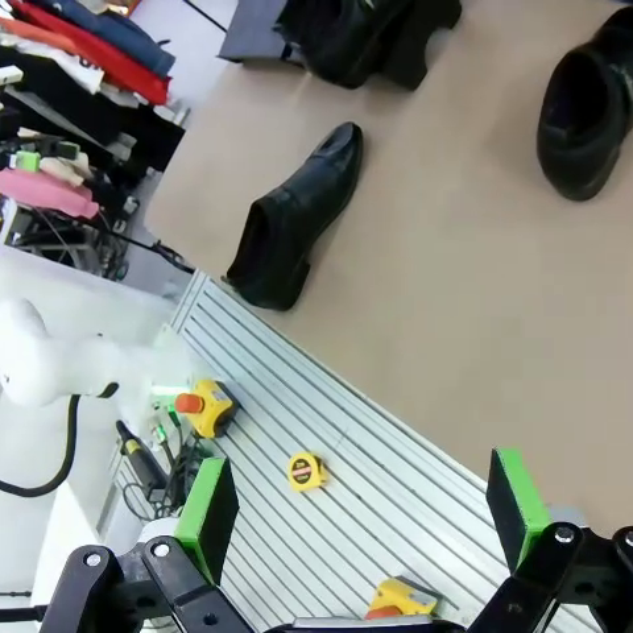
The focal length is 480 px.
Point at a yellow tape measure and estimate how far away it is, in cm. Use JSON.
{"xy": [305, 470], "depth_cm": 71.0}
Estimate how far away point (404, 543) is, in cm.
61.4
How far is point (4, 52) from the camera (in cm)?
110.3
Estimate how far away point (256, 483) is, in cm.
78.8
